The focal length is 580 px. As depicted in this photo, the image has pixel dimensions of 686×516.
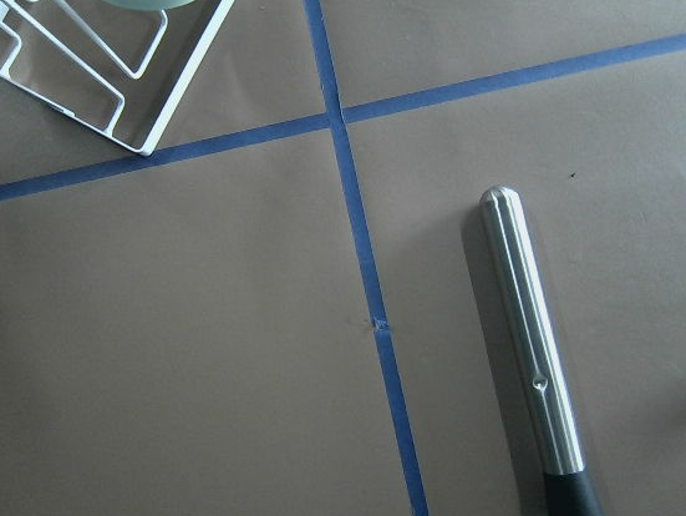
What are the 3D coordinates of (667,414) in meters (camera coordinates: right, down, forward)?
(0.200, 0.096, 0.359)

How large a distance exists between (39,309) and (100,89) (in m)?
0.15

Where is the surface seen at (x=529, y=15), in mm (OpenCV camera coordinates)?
(117, -151, 366)

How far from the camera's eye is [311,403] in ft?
1.19

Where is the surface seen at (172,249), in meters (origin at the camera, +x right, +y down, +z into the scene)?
(-0.108, -0.005, 0.365)

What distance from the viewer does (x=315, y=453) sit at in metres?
0.36

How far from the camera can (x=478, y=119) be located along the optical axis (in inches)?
14.37

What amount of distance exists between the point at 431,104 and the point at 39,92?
0.821 ft

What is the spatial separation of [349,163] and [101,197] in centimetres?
15.9

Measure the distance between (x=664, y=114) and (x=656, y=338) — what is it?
13.9 cm

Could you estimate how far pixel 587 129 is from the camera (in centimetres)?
36.4

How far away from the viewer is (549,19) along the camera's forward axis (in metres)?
0.37

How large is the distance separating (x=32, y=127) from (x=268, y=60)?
15.7cm

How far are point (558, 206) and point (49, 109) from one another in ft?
1.08

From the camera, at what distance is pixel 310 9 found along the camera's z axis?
1.208 feet

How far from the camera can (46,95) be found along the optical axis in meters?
0.37

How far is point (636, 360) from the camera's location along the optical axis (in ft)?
1.18

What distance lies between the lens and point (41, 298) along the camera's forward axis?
1.198 feet
